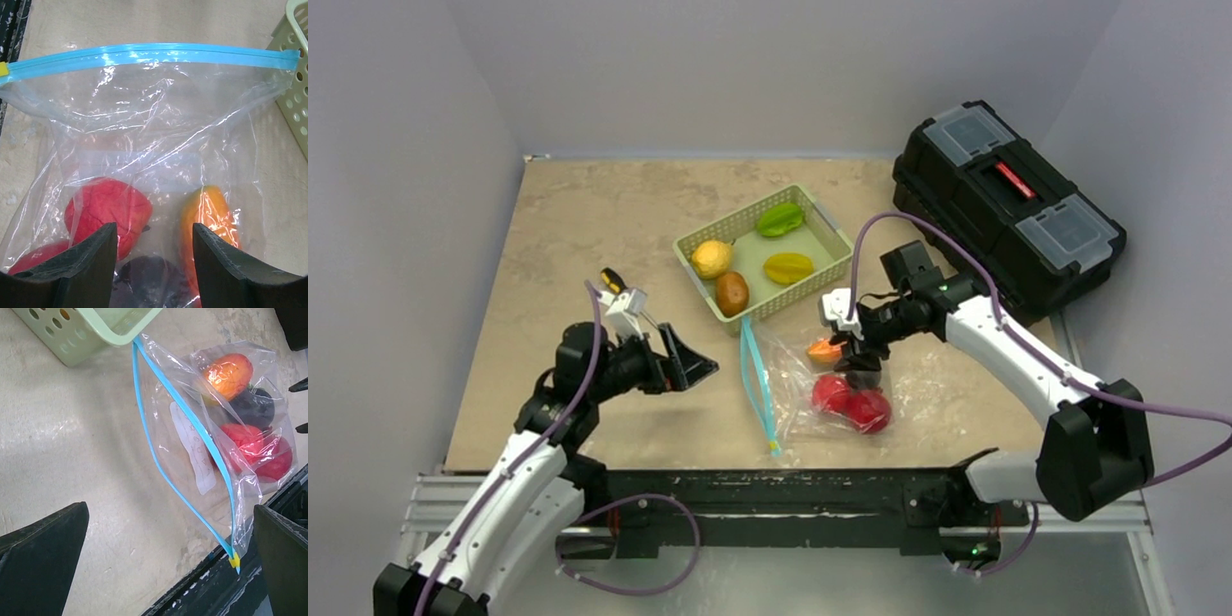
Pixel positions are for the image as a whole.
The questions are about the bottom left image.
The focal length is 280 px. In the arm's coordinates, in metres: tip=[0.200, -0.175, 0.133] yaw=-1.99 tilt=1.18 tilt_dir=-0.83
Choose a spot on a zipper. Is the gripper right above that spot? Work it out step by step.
Zipper: pixel (234, 560)
Going straight down, the gripper lands at: (71, 509)
Offset right in the picture: about 0.149 m
Offset up in the picture: about -0.050 m
Picture right, in the arm's axes = (cos(yaw), sin(yaw)) = (cos(-1.99), sin(-1.99)) = (-0.407, -0.913)
Picture up, in the arm's axes = (-sin(yaw), cos(yaw)) = (0.913, -0.407)
Move = offset right * picture right + offset up * picture up = 0.149 * (-0.407, -0.913) + (-0.050) * (0.913, -0.407) = (-0.106, -0.116) m
New position = tip + move = (0.200, -0.175) + (-0.106, -0.116) = (0.094, -0.291) m
Length of the move = sqrt((-0.106)^2 + (-0.116)^2) = 0.157 m
Lined up (within 0.02 m)? 0.157 >= 0.02, so no
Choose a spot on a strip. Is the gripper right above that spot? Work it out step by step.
Strip: pixel (197, 458)
Going straight down, the gripper lands at: (71, 509)
Offset right in the picture: about 0.159 m
Offset up in the picture: about 0.068 m
Picture right, in the arm's axes = (cos(yaw), sin(yaw)) = (cos(-1.99), sin(-1.99)) = (-0.407, -0.913)
Picture up, in the arm's axes = (-sin(yaw), cos(yaw)) = (0.913, -0.407)
Move = offset right * picture right + offset up * picture up = 0.159 * (-0.407, -0.913) + 0.068 * (0.913, -0.407) = (-0.003, -0.173) m
New position = tip + move = (0.200, -0.175) + (-0.003, -0.173) = (0.197, -0.348) m
Length of the move = sqrt((-0.003)^2 + (-0.173)^2) = 0.173 m
Lined up (within 0.02 m)? 0.173 >= 0.02, so no
